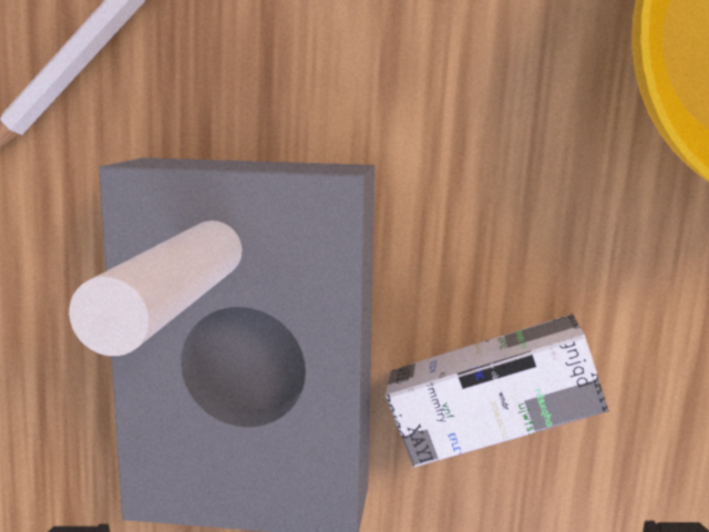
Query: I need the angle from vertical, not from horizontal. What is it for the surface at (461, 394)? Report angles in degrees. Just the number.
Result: 90
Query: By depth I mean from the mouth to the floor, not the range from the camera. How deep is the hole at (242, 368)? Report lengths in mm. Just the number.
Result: 12
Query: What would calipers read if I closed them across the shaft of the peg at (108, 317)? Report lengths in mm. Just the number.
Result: 15
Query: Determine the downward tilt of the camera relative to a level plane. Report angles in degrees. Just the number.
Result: 75
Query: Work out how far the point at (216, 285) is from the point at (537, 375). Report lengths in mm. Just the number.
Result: 88
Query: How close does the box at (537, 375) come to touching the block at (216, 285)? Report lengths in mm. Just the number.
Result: 6
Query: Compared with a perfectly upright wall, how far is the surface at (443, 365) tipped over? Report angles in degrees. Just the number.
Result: 0
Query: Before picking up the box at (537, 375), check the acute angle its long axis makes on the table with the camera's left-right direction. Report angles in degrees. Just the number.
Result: 21
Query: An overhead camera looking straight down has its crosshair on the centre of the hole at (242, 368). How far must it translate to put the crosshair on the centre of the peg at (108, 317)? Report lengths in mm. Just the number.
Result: 33
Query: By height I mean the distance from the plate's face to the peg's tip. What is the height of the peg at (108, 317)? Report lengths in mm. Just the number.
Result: 59
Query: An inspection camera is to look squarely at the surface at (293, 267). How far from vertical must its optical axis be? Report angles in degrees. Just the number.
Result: 0
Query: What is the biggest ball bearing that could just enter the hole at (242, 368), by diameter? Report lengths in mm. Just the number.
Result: 34
